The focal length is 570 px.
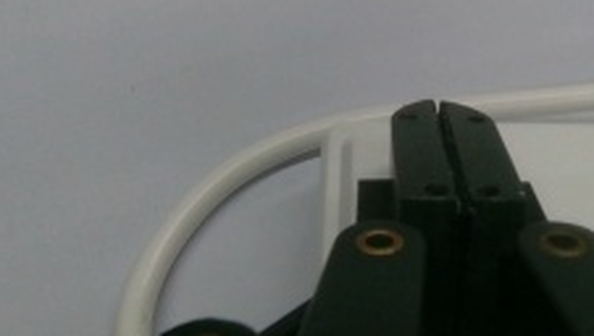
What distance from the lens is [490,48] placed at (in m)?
0.16

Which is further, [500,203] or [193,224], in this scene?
[193,224]

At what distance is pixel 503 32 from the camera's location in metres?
0.16

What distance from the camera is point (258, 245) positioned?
0.14m

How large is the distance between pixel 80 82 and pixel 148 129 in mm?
27

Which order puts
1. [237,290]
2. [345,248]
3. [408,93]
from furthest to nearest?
1. [408,93]
2. [237,290]
3. [345,248]

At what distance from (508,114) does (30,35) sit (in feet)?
0.46

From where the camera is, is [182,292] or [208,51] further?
[208,51]

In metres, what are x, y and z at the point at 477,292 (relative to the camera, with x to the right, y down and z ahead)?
(0.024, 0.017, 0.076)

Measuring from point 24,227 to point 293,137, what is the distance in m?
0.07

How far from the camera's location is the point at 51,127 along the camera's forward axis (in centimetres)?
16.0

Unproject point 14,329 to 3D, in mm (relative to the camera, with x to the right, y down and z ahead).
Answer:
(-59, 34, 134)

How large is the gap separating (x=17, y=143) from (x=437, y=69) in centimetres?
11.4

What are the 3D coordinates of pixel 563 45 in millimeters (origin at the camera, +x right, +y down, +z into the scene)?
(80, -36, 159)

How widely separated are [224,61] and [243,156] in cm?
3.6

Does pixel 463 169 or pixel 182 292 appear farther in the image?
pixel 182 292

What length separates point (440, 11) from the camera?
0.17 m

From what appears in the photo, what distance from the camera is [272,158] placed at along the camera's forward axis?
5.71 inches

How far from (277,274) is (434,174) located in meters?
0.06

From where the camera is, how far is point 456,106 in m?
0.10

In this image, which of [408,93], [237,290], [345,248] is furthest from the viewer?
[408,93]

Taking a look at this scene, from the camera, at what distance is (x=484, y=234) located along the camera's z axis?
7.4cm

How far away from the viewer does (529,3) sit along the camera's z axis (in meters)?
0.17
